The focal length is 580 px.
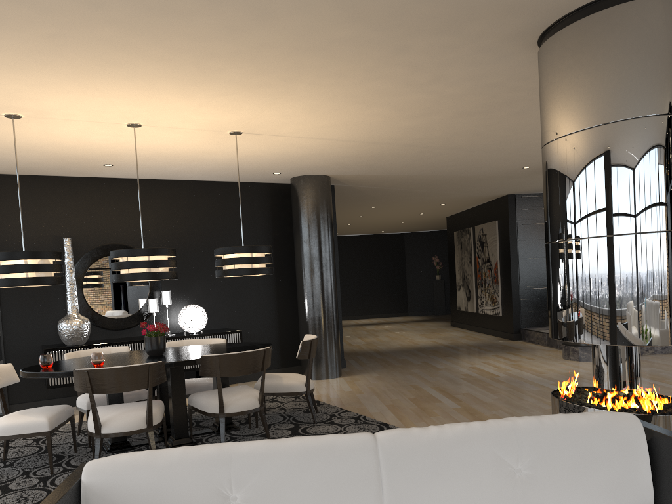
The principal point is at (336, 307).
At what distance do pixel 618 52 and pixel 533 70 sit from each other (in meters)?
1.17

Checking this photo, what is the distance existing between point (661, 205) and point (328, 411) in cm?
370

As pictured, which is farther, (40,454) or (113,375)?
(40,454)

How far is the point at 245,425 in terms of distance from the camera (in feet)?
17.8

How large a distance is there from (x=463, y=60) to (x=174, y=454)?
3181mm

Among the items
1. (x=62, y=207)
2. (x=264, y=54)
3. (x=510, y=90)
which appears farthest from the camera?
(x=62, y=207)

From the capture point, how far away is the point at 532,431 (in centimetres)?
201

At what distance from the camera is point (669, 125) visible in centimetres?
295

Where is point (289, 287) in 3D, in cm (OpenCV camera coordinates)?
(-67, -28, 825)

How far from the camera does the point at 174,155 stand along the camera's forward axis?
20.0 feet

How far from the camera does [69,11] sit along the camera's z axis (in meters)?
2.87

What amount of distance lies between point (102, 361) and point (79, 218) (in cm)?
313

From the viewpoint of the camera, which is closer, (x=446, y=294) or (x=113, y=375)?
(x=113, y=375)

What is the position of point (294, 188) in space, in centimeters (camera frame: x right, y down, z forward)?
(-55, -160, 776)

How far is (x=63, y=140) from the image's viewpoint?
5254mm

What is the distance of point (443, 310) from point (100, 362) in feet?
49.5

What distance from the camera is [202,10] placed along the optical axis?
9.64 ft

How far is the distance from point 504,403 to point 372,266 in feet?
43.5

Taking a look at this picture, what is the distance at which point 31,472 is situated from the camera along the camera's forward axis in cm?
435

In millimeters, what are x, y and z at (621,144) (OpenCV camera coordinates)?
(1493, -856, 3034)

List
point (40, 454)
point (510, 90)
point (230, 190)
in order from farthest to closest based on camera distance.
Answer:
point (230, 190)
point (40, 454)
point (510, 90)

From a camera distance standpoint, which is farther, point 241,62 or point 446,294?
point 446,294

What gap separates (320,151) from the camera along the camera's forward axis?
6.30 metres
